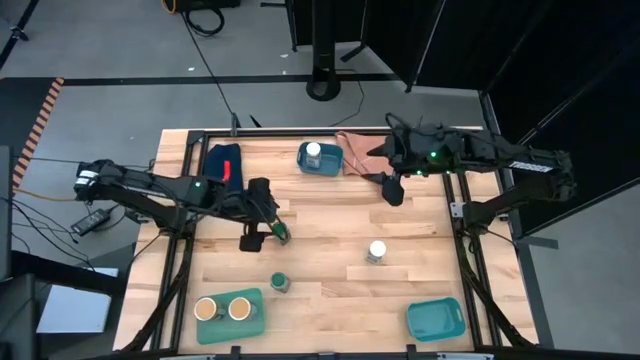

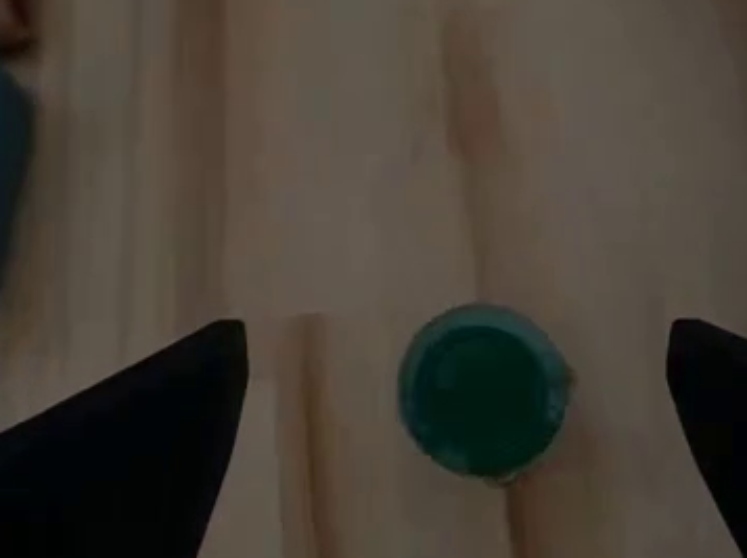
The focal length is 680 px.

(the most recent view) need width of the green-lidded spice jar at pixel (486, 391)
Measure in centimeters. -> About 4.5 centimeters
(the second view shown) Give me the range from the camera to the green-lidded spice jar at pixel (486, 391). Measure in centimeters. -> About 18.2 centimeters
